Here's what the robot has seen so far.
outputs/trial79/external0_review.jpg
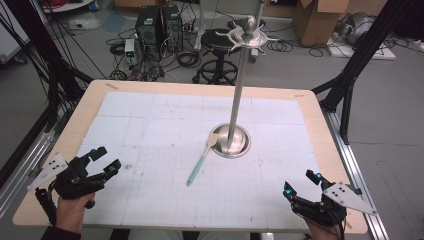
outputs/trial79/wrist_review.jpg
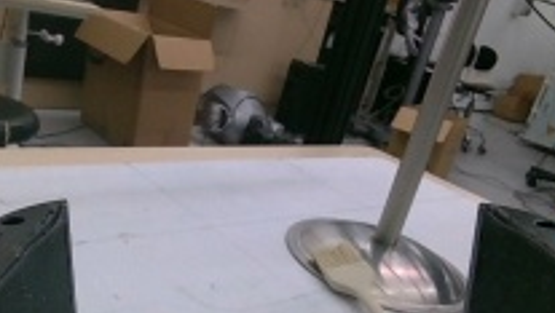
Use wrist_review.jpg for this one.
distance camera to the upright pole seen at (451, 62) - 41.8 centimeters
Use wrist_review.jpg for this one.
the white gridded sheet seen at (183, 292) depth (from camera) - 34.8 centimeters
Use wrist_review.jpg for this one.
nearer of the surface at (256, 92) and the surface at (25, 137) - the surface at (25, 137)
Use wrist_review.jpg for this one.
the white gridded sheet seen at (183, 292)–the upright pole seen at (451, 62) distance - 23.8 centimeters
